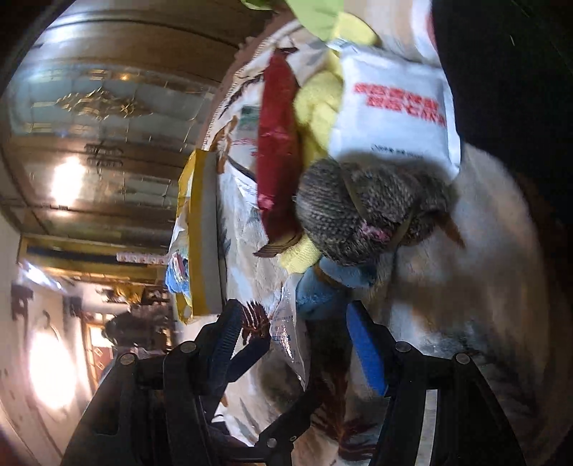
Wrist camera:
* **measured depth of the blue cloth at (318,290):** 14 centimeters
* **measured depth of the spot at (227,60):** 65 centimeters
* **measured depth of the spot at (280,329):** 16 centimeters
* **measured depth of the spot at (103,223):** 160 centimeters
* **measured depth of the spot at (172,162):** 118 centimeters
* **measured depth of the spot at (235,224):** 25 centimeters
